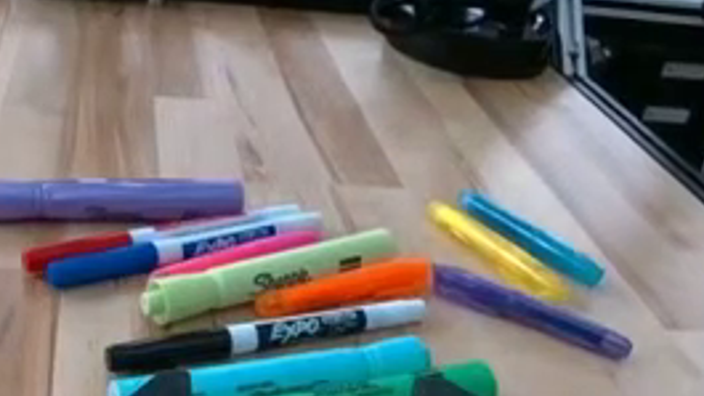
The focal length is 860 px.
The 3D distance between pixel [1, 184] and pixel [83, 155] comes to 7cm.
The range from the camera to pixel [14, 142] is 45cm.
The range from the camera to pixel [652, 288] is 44cm.
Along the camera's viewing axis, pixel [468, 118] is 60cm out.
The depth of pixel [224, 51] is 63cm.
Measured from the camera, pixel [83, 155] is 45cm away.
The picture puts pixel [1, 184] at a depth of 38cm.
